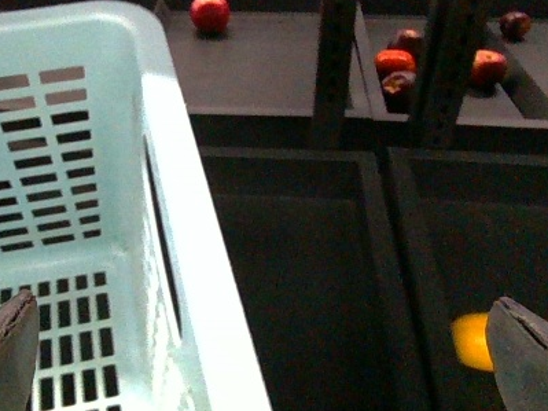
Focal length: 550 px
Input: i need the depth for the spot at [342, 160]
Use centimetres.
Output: Around 78.8 centimetres
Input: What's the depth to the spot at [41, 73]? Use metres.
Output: Around 0.297 metres
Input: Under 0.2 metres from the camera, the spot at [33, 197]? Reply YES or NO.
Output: NO
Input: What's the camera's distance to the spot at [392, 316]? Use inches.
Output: Around 23.1 inches
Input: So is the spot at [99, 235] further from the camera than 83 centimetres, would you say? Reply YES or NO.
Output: NO
